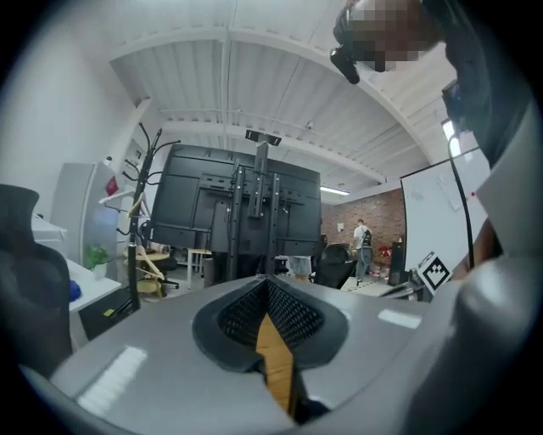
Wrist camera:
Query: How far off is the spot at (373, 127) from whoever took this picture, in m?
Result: 1.52 m.
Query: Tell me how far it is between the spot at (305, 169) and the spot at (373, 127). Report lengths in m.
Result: 1.87 m.
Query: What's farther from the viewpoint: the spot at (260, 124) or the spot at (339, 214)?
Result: The spot at (339, 214).
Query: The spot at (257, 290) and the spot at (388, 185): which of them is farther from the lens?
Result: The spot at (388, 185).
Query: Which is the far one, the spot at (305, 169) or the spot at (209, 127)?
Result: The spot at (209, 127).
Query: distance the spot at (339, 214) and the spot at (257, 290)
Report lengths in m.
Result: 4.69 m.
